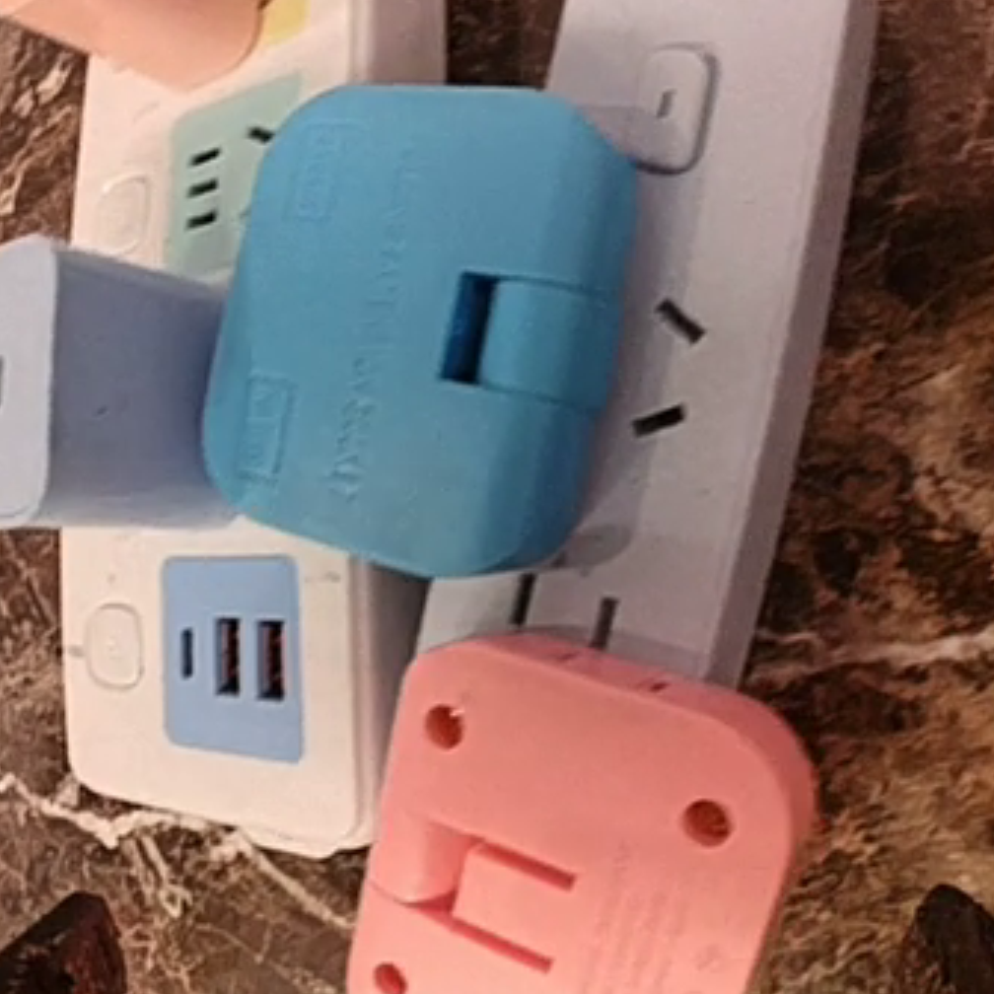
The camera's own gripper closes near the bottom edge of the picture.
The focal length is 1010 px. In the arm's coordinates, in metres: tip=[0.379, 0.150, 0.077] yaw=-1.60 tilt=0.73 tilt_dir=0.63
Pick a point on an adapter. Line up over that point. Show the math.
Adapter: pixel (599, 817)
Where the gripper would land: (606, 892)
Gap right in the picture ~ -0.001 m
Gap up in the picture ~ 0.010 m
Picture right, in the arm's axes = (cos(yaw), sin(yaw)) = (cos(-1.60), sin(-1.60)) = (-0.029, -1.000)
Picture up, in the arm's axes = (-sin(yaw), cos(yaw)) = (1.000, -0.029)
Move = gap right * picture right + gap up * picture up = -0.001 * (-0.029, -1.000) + 0.010 * (1.000, -0.029) = (0.010, 0.001) m
Target = tip + move = (0.379, 0.150) + (0.010, 0.001) = (0.389, 0.151) m
Distance to move = sqrt(0.010**2 + 0.001**2) = 0.010 m
Lined up already (within 0.02 m)? 0.010 < 0.02, so yes
